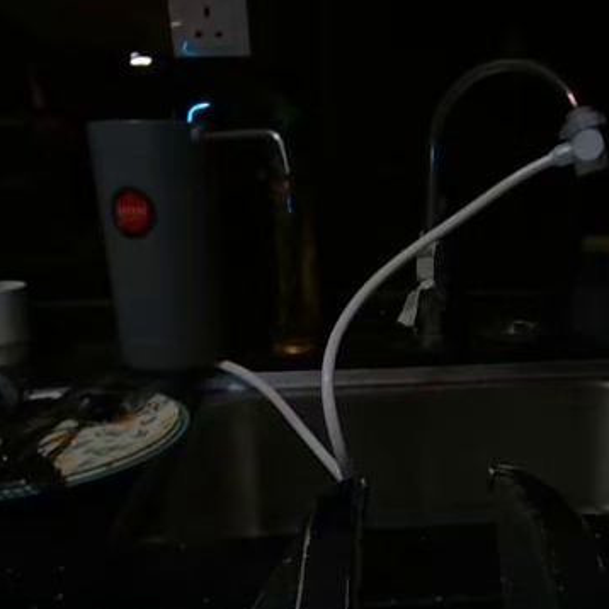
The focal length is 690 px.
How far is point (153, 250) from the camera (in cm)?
64.8
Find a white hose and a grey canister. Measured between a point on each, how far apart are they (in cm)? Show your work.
White hose: pixel (250, 378), depth ~ 71.7 cm
Grey canister: pixel (148, 164), depth ~ 62.4 cm
Offset in the image plane ~ 20.8 cm
Depth offset = 71.7 - 62.4 = 9.3 cm
Straight-line distance = sqrt(offset in the image plane**2 + depth offset**2) = sqrt(20.8**2 + 9.3**2) = 22.8 cm
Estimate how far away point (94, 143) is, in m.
0.64
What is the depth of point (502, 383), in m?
0.76
